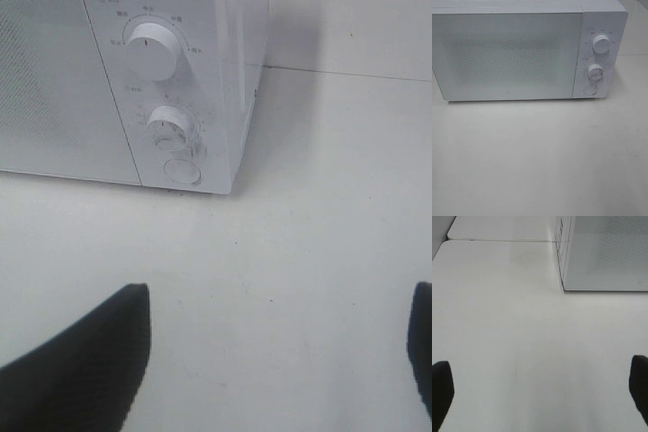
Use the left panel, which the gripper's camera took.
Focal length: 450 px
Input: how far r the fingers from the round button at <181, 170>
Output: 33.6 centimeters.
